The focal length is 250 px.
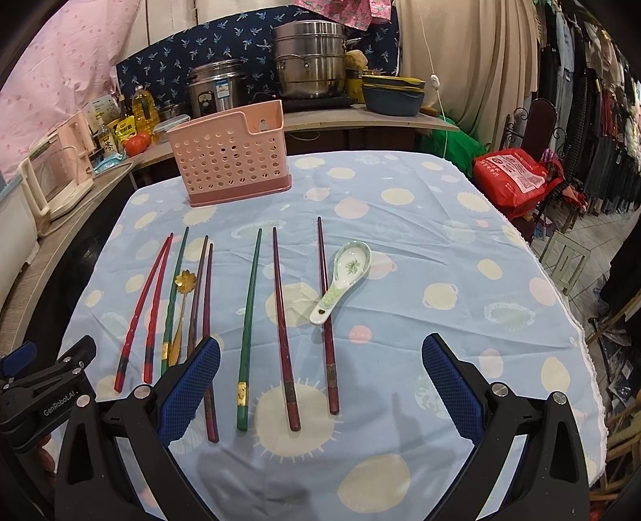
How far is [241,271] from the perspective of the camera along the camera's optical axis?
274 mm

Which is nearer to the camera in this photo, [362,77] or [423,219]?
[423,219]

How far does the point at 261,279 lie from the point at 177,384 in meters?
0.20

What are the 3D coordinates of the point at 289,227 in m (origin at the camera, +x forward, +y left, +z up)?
(0.322, 0.043, 0.055)

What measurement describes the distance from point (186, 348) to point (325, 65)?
932 millimetres

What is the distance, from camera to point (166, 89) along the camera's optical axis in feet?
2.75

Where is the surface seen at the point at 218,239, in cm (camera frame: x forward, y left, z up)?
(31.9, 14.3, 4.2)

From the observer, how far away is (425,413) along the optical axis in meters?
0.16

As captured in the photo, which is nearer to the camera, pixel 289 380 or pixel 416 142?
pixel 289 380

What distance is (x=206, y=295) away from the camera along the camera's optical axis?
251mm

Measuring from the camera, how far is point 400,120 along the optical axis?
0.68m

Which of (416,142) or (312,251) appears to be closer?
(312,251)

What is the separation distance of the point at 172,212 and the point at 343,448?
1.461 ft

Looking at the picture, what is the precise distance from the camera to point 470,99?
0.91 metres

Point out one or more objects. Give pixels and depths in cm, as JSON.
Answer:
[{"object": "white ceramic spoon", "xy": [344, 276], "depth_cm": 25.8}, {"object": "pink perforated utensil holder", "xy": [232, 156], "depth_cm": 34.1}, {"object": "red bag", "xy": [512, 176], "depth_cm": 73.3}]

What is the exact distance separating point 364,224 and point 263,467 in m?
0.29

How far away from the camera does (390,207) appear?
0.34 m

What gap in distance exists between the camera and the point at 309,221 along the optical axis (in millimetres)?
329
